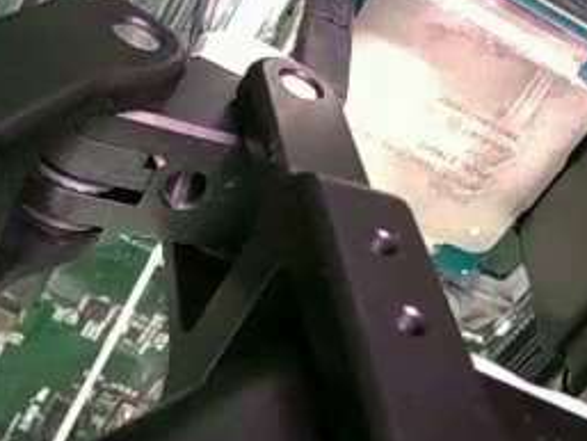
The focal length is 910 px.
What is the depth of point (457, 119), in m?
0.15
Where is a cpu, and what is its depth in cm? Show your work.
Location: (457, 103)
Edge pixels: (351, 22), (558, 170)
Size in pixels = √((558 - 351)² + (170 - 22)²) = 254 px
True size ≈ 4.3 cm
Depth = focal length × true size / size in pixels = 910 × 4.3 / 254 = 15.4 cm
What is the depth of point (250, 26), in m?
0.15
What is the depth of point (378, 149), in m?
0.15
